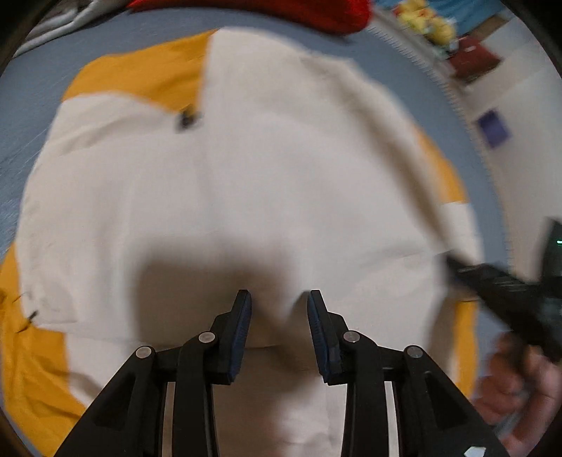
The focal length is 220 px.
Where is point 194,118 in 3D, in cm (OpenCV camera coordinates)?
(-6.3, -8.9, 13.4)

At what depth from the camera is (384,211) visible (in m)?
0.172

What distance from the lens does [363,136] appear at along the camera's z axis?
0.606 ft

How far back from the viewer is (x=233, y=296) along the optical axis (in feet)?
0.377

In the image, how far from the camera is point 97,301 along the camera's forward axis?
0.284 ft

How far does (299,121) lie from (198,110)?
0.082 m

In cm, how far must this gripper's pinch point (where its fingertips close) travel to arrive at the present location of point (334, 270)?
4.1

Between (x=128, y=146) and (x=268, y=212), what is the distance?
0.107 meters

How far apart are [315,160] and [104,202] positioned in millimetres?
148

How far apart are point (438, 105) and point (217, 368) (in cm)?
85.2

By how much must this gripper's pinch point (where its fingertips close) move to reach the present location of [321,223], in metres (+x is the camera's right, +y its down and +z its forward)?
(0.029, -0.045, 0.014)

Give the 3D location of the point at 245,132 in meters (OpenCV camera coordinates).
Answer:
(-0.026, -0.079, 0.147)

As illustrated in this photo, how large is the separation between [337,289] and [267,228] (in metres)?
0.062

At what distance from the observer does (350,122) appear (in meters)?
0.183

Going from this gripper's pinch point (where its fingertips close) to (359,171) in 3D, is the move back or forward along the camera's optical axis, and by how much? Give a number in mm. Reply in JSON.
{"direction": "forward", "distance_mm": 39}

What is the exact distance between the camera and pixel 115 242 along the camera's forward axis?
0.097m

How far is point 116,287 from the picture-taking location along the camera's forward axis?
3.69 inches

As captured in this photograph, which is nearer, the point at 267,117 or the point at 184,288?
the point at 184,288

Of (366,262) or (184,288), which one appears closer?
(184,288)

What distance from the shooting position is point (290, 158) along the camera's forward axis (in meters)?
0.146

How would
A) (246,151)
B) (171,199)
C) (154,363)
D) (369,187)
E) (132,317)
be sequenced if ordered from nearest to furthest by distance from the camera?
(154,363) → (132,317) → (171,199) → (246,151) → (369,187)

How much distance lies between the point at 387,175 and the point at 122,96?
0.814 feet

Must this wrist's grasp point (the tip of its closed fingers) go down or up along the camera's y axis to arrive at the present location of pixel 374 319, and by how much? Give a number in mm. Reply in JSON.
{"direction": "down", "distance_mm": 27}

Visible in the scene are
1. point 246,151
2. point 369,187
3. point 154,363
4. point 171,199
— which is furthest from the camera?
point 369,187

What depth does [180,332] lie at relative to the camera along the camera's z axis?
102 mm

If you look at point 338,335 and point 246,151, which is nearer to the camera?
point 338,335

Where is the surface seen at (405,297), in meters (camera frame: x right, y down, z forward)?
(0.110, 0.051, 0.161)
